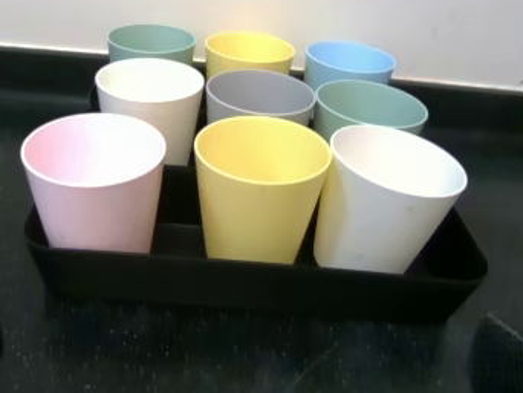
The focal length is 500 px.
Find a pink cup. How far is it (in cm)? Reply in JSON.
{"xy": [92, 155], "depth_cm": 30.2}
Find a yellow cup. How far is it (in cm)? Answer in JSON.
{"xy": [262, 156], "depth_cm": 31.6}
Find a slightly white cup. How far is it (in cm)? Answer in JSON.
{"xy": [378, 239], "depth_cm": 27.0}
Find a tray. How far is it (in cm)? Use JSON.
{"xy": [170, 277], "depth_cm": 27.9}
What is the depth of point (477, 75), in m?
0.486
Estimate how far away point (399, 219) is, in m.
0.257
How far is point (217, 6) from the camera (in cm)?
47.9
